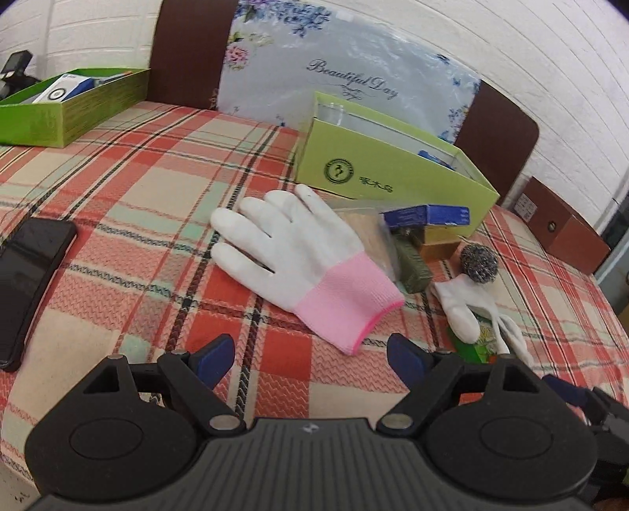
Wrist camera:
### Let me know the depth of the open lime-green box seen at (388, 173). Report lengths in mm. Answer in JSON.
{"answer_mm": 331}

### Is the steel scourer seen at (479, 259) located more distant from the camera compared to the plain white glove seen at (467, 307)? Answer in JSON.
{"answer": true}

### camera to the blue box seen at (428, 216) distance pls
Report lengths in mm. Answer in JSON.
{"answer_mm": 224}

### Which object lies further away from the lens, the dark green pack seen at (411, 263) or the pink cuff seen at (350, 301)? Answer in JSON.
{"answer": "dark green pack"}

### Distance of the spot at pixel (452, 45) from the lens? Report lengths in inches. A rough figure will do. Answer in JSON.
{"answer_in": 16}

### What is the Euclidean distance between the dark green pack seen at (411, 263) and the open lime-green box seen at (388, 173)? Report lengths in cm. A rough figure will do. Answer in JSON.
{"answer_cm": 13}

